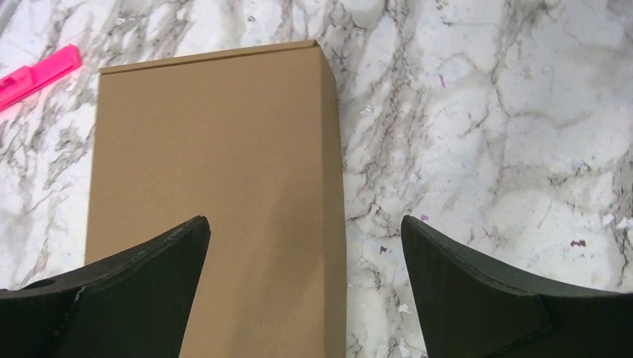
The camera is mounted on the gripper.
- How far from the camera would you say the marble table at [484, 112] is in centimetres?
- ~25.2 cm
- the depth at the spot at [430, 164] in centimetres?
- ~25.6 cm
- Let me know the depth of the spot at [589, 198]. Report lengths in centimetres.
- ~23.0 cm
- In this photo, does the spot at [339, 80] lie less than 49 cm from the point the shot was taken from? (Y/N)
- Y
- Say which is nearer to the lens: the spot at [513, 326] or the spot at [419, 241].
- The spot at [513, 326]
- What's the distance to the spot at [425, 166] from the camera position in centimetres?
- ~25.6 cm
